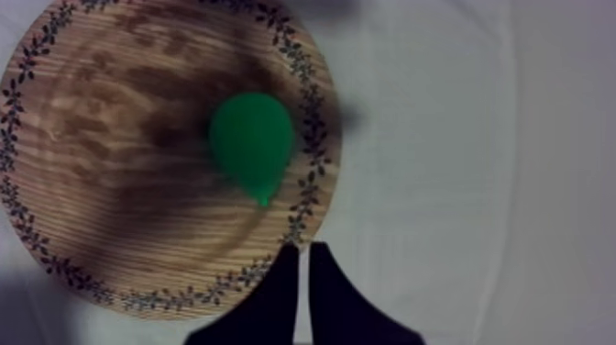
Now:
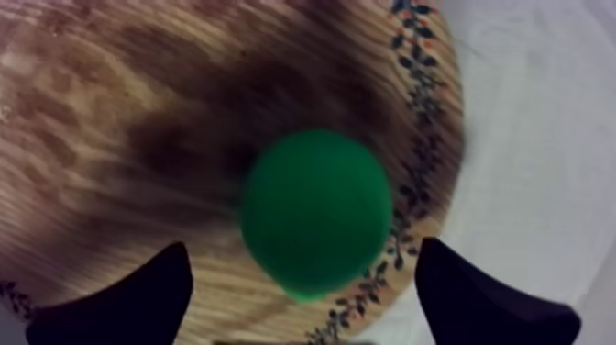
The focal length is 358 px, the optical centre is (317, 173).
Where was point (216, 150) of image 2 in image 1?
[193, 125]
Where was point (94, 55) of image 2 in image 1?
[113, 88]
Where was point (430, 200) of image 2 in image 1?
[325, 125]
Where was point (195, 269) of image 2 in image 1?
[194, 206]
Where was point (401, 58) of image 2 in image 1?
[280, 48]
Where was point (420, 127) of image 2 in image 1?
[302, 82]
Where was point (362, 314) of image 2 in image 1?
[311, 215]
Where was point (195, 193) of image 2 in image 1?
[185, 154]
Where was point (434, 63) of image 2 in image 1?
[300, 45]
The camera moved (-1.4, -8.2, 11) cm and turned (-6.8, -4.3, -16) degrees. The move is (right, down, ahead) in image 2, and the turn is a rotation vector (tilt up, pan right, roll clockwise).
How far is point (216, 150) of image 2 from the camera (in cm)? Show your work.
Match in image 1: (193, 125)
Lens distortion: too large to triangulate
Estimated depth ≈ 15.8 cm
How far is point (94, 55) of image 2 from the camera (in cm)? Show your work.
Match in image 1: (113, 88)
Lens distortion: too large to triangulate
Estimated depth ≈ 13.1 cm
